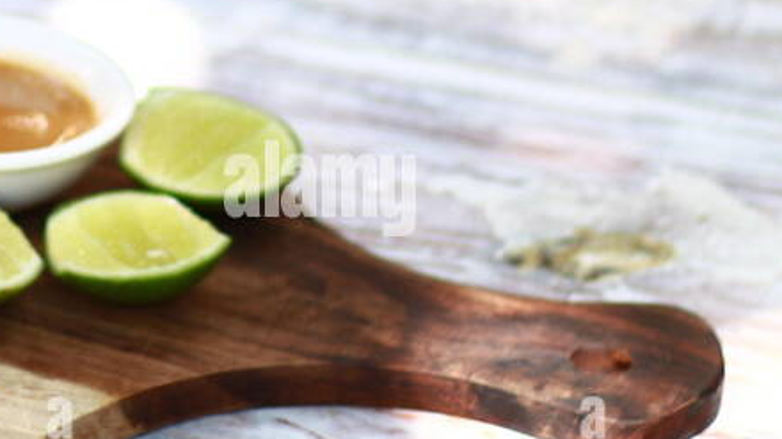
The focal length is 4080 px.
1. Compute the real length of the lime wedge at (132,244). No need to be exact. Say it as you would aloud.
three centimetres
